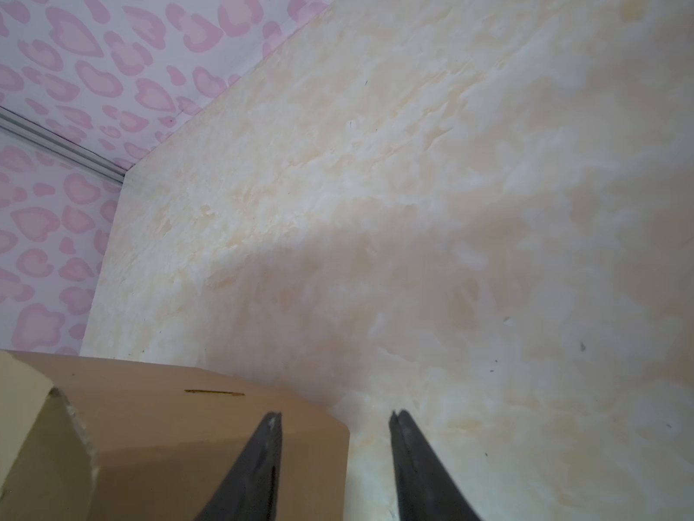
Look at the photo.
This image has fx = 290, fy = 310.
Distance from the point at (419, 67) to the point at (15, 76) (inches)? 28.7 inches
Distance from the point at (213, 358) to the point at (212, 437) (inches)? 9.7 inches
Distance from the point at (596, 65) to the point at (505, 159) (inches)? 3.1 inches
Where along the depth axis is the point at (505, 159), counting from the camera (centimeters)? 22.4 centimeters
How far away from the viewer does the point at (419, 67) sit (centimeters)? 29.2 centimeters
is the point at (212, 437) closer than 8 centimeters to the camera No
